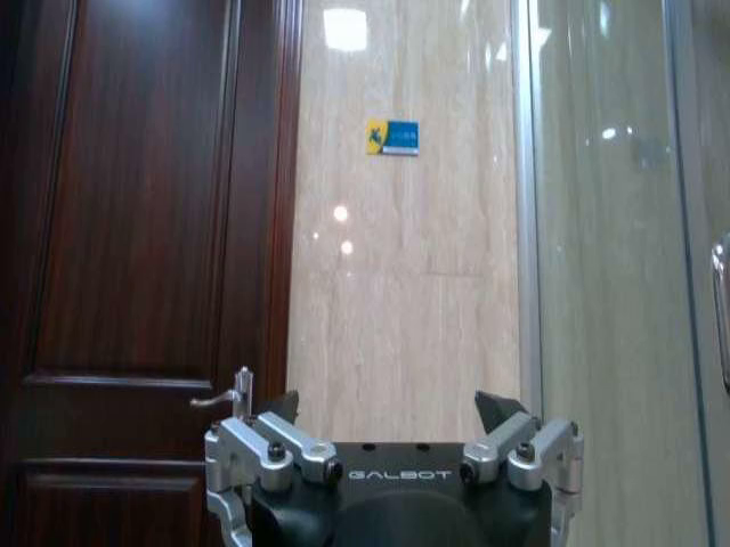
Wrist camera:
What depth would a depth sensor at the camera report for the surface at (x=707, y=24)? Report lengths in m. Around 0.428 m.
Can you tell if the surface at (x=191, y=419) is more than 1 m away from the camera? no
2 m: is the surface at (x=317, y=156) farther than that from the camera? no
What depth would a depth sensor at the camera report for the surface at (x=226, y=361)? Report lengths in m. Its depth is about 0.880 m.
